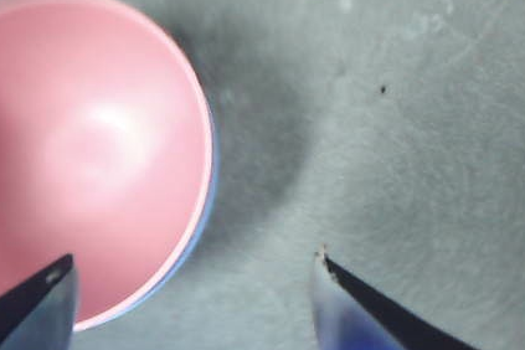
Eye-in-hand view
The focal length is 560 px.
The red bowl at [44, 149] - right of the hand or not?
no
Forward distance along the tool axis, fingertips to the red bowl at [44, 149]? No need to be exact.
about 7 inches
